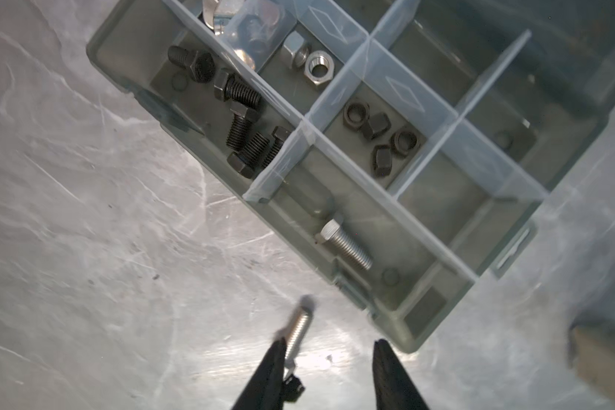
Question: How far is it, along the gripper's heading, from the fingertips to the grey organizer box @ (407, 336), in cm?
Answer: 5.9cm.

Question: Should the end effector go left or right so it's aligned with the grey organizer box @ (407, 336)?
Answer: Right.

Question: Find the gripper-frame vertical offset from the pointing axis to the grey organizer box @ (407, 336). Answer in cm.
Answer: Down 6.8cm.

